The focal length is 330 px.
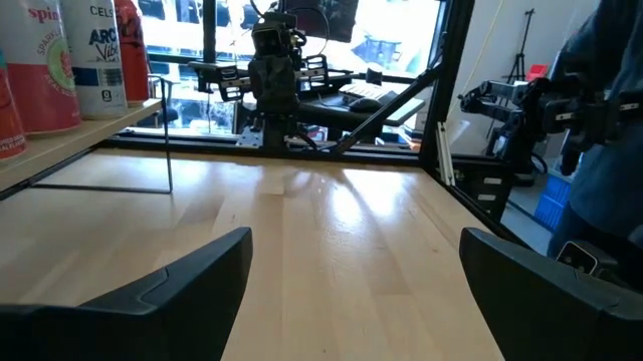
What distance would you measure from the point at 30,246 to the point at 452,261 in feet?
1.643

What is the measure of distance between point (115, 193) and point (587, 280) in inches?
22.55

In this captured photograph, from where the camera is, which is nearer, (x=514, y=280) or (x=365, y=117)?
(x=514, y=280)

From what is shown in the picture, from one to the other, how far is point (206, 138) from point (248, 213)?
346 millimetres

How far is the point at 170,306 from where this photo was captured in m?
0.063

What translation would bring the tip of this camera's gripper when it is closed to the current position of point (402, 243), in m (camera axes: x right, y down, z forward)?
(0.098, 0.063, 0.341)

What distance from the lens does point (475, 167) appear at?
0.789 meters

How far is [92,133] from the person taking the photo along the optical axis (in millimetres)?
295

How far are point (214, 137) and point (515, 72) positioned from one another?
374.1 cm

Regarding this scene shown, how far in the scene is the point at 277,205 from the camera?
515mm

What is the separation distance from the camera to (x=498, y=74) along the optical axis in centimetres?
348.3

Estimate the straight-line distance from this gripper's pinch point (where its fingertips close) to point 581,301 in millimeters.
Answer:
63

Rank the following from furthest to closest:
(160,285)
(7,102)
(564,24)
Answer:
(564,24)
(7,102)
(160,285)

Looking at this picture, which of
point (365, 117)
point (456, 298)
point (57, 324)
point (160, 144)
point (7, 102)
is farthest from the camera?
point (365, 117)

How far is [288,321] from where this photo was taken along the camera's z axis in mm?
300

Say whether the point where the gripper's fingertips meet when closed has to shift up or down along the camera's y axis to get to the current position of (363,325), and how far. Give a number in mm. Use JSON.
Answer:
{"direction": "down", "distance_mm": 115}

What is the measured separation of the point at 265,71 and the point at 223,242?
46.3 cm

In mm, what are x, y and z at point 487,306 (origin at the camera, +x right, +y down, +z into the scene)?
(45, 34, 89)

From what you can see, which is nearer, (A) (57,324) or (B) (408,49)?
(A) (57,324)

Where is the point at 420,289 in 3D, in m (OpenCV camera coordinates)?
(0.108, 0.118, 0.363)

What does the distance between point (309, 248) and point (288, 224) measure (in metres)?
0.063

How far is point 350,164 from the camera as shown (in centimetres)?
74.0

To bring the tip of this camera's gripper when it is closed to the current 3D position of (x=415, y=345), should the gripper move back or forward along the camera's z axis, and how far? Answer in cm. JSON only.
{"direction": "forward", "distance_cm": 18.0}

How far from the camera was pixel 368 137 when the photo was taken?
82.5cm

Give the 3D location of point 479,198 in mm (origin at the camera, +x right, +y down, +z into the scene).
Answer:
(391, 35, 815)

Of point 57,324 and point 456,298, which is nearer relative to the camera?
point 57,324

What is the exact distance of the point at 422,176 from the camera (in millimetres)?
720
